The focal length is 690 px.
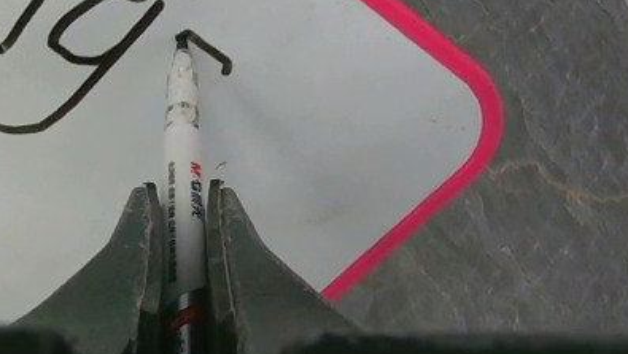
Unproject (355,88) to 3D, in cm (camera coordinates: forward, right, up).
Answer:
(19.3, 1.1, 2.5)

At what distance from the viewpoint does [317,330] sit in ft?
0.248

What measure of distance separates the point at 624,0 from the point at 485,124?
38.8 centimetres

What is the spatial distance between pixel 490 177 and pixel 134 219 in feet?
1.284

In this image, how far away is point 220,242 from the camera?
0.344ft

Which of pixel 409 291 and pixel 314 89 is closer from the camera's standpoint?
pixel 314 89

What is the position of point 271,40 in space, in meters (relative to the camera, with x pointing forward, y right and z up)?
(0.182, -0.012, 0.037)

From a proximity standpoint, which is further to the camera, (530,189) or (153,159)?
(530,189)

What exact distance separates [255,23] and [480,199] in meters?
0.324

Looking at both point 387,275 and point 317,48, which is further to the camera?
point 387,275

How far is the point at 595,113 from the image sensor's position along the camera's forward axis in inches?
20.51

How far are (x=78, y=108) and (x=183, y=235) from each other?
9.2 cm

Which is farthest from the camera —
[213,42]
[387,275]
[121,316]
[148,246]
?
[387,275]

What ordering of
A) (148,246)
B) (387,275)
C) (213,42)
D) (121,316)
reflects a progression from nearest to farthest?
(121,316) < (148,246) < (213,42) < (387,275)

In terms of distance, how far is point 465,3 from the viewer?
464mm

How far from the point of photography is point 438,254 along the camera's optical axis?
0.459 meters

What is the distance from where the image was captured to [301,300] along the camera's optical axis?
86mm

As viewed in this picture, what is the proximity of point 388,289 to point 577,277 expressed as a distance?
15.4 centimetres

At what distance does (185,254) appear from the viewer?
10.4 centimetres

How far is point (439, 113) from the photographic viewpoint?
0.200 meters

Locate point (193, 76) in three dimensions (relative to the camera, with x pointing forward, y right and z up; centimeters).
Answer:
(16.8, -3.0, 2.5)

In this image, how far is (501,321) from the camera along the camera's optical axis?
48.4 centimetres
